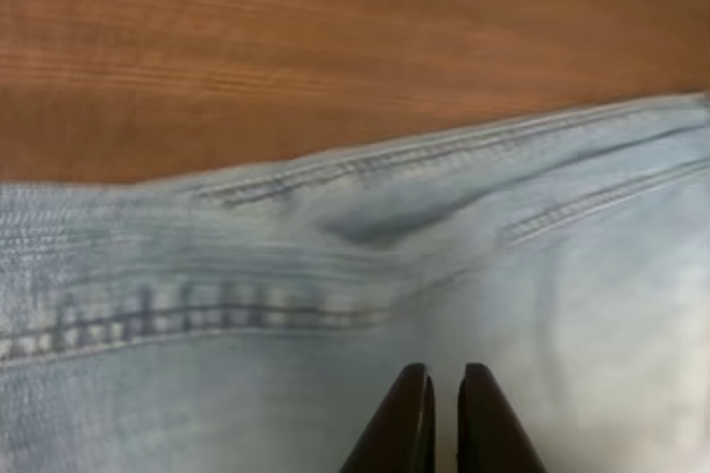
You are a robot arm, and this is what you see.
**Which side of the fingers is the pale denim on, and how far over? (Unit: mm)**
76 mm to the left

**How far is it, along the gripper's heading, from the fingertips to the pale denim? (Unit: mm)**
Approximately 42 mm

